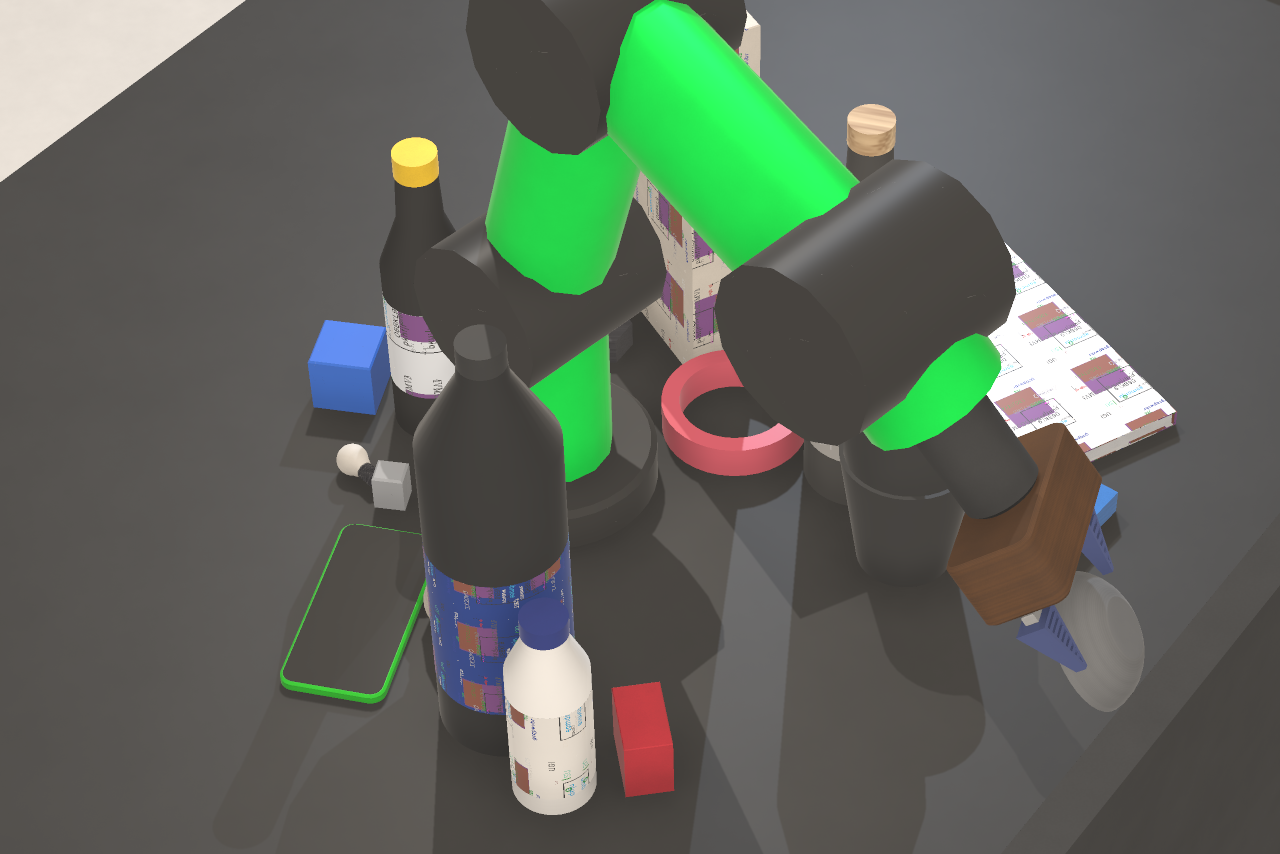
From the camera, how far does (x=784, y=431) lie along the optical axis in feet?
6.990

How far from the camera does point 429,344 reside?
210.3 cm

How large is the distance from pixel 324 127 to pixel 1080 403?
25.16 inches

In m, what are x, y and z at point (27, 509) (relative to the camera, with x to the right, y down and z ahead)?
(-0.414, 0.056, 2.128)

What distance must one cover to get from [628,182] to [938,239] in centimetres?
29.4

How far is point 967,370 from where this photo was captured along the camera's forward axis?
1.668 metres

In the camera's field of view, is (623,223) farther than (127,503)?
No

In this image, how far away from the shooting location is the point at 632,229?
199.0 cm

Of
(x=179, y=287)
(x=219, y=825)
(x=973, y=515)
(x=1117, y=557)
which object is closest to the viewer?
(x=973, y=515)

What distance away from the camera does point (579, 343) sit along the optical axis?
1.986m

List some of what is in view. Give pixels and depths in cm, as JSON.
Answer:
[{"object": "bottle", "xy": [549, 712], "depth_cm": 186.1}, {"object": "block", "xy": [643, 739], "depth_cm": 191.1}]

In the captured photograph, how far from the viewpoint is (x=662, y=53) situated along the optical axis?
1739 mm

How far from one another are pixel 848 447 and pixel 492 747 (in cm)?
30.3

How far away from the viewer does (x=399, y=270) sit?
2.069 m

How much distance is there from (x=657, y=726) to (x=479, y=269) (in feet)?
0.989

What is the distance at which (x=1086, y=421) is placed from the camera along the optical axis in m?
2.146

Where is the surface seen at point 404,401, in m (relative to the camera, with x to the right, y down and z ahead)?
(-0.161, -0.017, 2.151)

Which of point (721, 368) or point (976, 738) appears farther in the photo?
point (721, 368)
